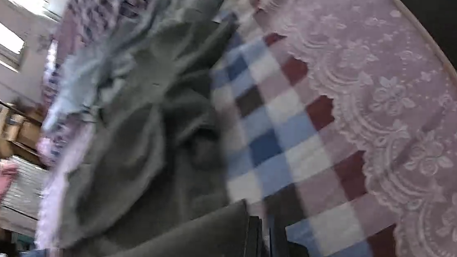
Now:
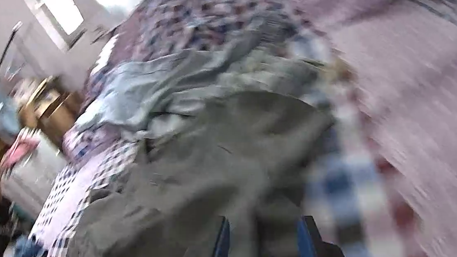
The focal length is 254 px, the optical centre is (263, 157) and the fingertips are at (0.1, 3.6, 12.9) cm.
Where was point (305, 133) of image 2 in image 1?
[212, 43]
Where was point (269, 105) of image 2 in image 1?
[183, 34]
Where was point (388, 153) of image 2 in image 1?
[278, 29]
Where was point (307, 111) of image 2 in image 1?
[214, 27]
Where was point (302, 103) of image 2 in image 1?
[211, 22]
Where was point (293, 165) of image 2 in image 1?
[202, 68]
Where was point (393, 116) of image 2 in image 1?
[284, 2]
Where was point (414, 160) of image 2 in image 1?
[301, 24]
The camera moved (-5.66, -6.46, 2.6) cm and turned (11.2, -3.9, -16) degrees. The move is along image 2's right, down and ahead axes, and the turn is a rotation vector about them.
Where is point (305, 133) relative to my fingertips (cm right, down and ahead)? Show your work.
Same point in image 1: (212, 43)
Lens distortion: significant, but it mostly cancels in the depth
Corrected for the turn = (212, 43) rotated by (-11.2, 3.9, 16) degrees = (257, 92)
Disparity in x = 257 - 305 = -48 px
Pixels from centre = 257 - 263 = -6 px
Depth = (focal length * move right - pixels from centre * move ahead) / disparity = (254 * (-5.66) - (-6) * 2.6) / (-48) = (-1437.64 - (-15.6)) / (-48) = -1422.04 / (-48) = 29.6 cm
Right of the camera = (x - centre x) * depth / focal length = (305 - 263) * 29.6 / 254 = 4.9 cm
Down from the camera = (y - centre y) * depth / focal length = (133 - 157) * 29.6 / 254 = -2.8 cm
Offset = (right, down, depth) - fingertips = (4.9, -2.8, 29.6) - (0.1, 3.6, 12.9) = (4.8, -6.4, 16.7) cm
Between the fingers? no
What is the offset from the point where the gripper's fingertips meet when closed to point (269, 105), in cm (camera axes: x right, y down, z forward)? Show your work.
Same point in image 1: (183, 34)
Lens distortion: too large to triangulate
Depth by eye ~ 33.1 cm
Right of the camera ~ 0.8 cm
Down from the camera ~ -7.0 cm
Offset = (right, down, depth) - fingertips = (0.8, -7.0, 33.1) - (0.1, 3.6, 12.9) = (0.7, -10.6, 20.2) cm
Between the fingers? no
